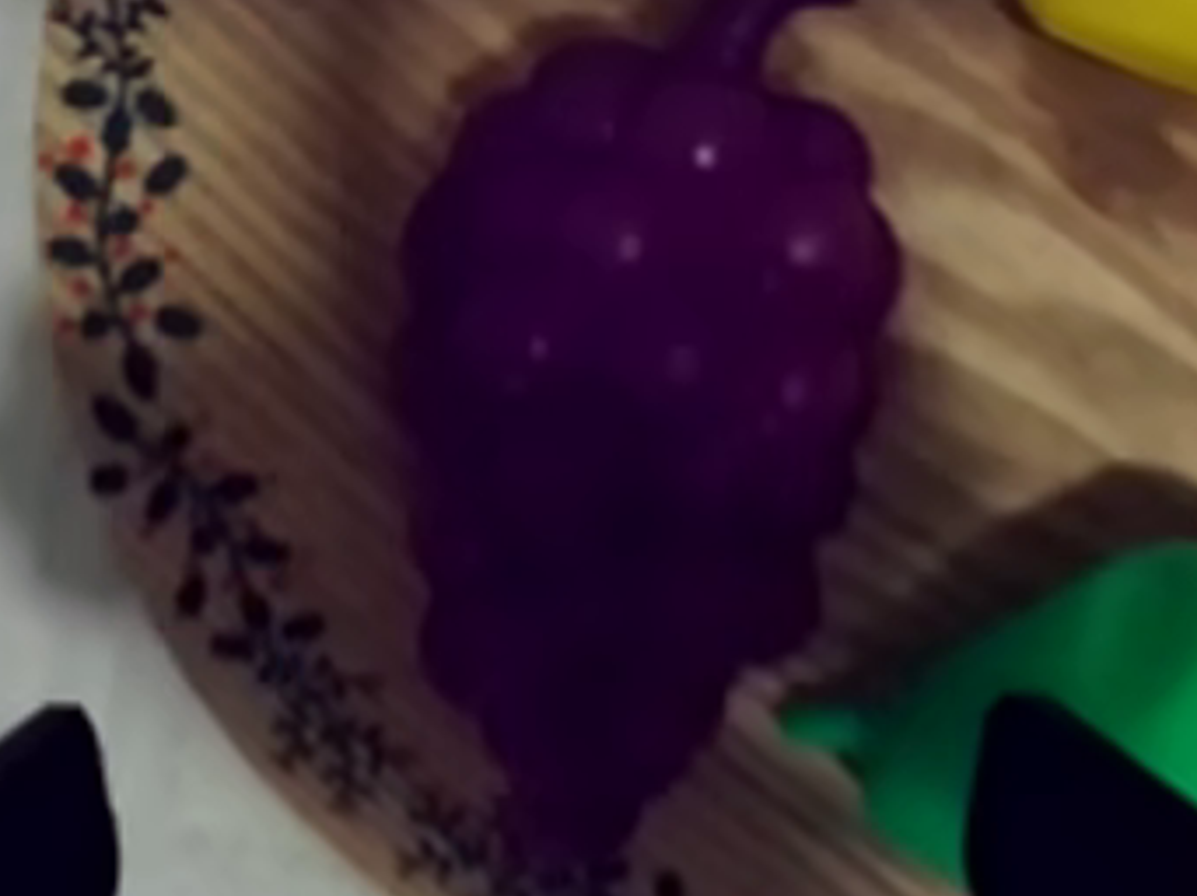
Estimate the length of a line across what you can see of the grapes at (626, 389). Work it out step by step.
Real size ≈ 5.9 cm
Edges: (402, 410), (880, 367)
Size in pixels = √((880 − 402)² + (410 − 367)²) = 480 px
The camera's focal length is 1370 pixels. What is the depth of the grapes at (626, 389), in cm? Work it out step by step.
Depth = focal length × real size / size in pixels = 1370 × 5.9 / 480 = 16.8 cm
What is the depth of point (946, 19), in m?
0.182
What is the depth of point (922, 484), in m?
0.198
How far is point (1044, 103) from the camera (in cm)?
18.3
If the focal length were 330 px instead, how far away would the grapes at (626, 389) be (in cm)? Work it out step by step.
Depth = focal length × real size / size in pixels = 330 × 5.9 / 480 = 4.1 cm
